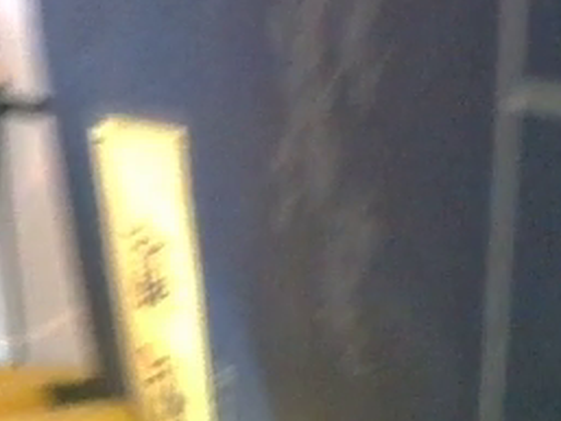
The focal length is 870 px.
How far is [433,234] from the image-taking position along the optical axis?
8.7cm

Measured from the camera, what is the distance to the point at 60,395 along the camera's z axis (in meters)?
0.165

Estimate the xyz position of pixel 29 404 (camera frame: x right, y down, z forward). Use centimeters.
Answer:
(-4.8, 3.7, 16.3)

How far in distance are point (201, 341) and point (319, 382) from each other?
0.026m

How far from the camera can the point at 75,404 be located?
0.160 meters

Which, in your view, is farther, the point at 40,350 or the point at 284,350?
the point at 40,350

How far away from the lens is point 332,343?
10.3cm

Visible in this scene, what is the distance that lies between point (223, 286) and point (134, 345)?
0.109 ft

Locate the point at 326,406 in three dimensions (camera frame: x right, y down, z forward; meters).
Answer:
(0.006, 0.024, 0.107)

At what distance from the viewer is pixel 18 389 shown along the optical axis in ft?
0.551

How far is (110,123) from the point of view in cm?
13.6

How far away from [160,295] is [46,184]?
6.2 centimetres

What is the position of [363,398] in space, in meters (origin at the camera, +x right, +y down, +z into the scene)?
(0.009, 0.022, 0.101)

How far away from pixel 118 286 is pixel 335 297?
56 mm

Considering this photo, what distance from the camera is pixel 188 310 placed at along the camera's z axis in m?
0.129

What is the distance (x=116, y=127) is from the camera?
0.135m

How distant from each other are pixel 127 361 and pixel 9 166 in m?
0.070

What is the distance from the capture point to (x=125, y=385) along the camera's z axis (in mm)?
153
